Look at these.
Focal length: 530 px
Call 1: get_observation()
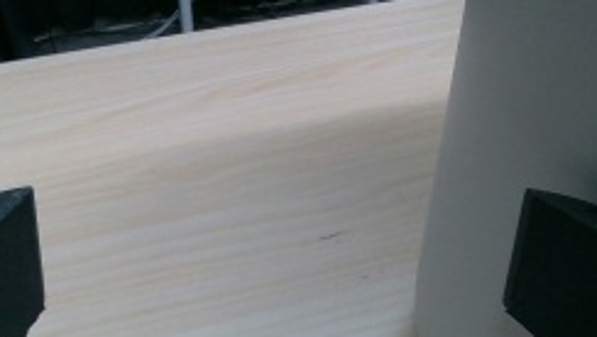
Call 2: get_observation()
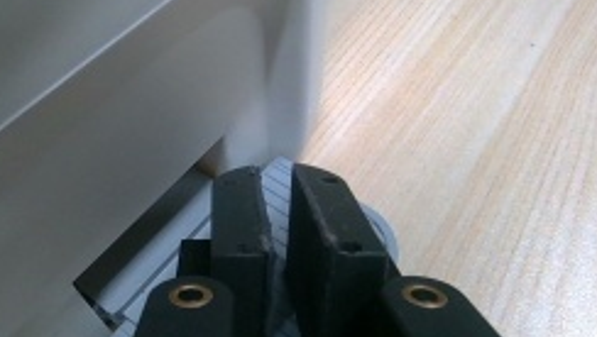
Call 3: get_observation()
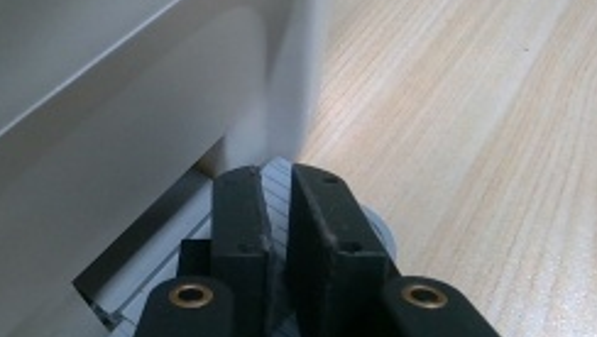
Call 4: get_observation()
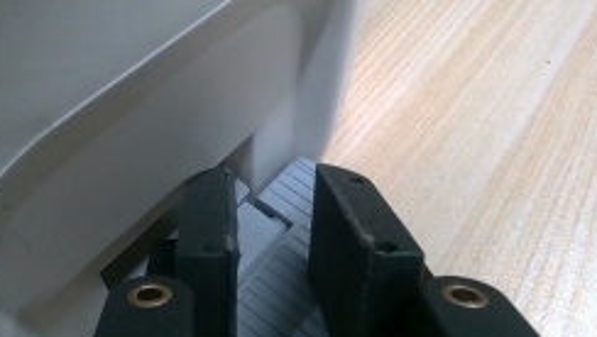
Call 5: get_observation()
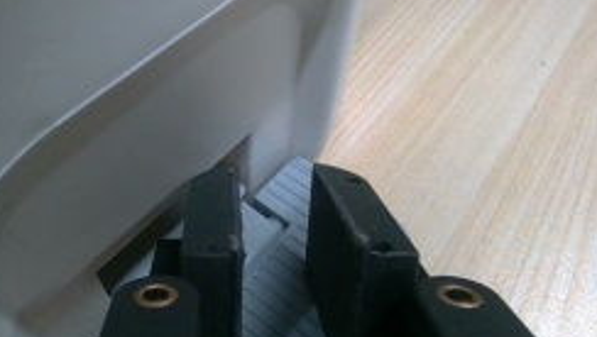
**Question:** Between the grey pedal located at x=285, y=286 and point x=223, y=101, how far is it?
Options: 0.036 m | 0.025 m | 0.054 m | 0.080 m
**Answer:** 0.036 m

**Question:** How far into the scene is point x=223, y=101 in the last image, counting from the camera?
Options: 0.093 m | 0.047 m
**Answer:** 0.093 m

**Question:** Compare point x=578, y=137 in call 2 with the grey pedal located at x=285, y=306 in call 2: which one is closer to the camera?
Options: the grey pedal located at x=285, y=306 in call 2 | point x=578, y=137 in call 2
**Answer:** the grey pedal located at x=285, y=306 in call 2

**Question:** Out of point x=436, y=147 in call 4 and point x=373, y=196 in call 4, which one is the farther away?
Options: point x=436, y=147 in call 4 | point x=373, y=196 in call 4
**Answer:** point x=436, y=147 in call 4

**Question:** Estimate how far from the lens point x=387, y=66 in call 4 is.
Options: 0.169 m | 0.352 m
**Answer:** 0.169 m

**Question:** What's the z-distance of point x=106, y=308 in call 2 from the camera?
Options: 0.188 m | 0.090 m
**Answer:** 0.090 m

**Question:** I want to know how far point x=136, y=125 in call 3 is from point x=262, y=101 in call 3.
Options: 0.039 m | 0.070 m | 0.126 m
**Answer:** 0.039 m

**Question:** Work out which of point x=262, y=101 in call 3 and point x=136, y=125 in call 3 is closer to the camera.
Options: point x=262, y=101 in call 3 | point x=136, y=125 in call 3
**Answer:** point x=136, y=125 in call 3

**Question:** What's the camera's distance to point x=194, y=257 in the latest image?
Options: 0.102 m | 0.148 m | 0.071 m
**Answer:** 0.071 m

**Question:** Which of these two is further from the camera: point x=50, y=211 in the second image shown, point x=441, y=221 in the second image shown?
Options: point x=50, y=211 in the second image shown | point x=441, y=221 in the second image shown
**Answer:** point x=441, y=221 in the second image shown

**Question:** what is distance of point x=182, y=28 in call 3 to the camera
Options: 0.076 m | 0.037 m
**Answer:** 0.076 m

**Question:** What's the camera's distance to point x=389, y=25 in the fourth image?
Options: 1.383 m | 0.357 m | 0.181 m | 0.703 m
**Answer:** 0.181 m

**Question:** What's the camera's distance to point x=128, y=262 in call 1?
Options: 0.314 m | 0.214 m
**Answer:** 0.214 m

